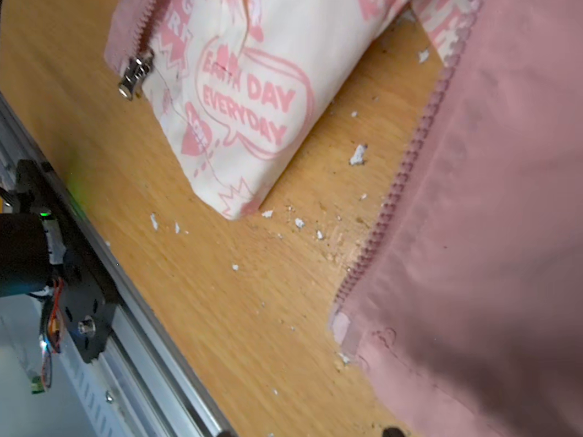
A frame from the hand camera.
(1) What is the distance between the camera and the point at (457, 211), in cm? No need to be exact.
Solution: around 12 cm
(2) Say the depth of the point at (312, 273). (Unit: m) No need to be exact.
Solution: around 0.16 m
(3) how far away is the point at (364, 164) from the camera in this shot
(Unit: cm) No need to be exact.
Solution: around 14 cm
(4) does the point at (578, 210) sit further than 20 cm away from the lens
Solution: no
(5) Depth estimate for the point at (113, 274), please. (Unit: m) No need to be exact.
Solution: around 0.28 m
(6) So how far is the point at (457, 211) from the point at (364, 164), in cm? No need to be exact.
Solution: around 4 cm
